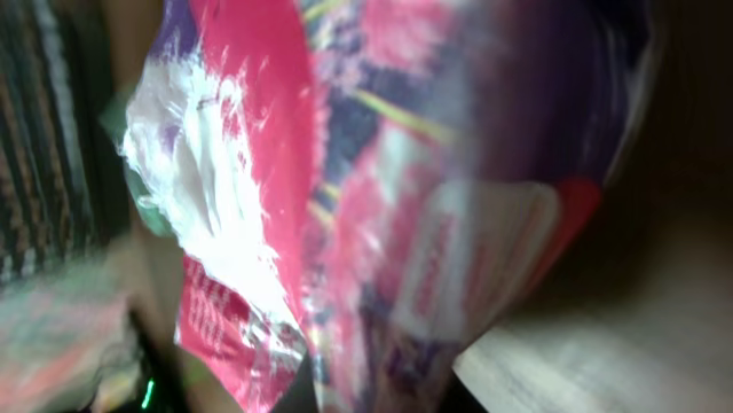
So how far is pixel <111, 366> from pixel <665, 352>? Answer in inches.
Approximately 27.4 inches
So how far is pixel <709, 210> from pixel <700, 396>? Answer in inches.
Approximately 1.8 inches
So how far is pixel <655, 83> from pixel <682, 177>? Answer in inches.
Approximately 0.9 inches
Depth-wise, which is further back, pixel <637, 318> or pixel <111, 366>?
Pixel <111, 366>
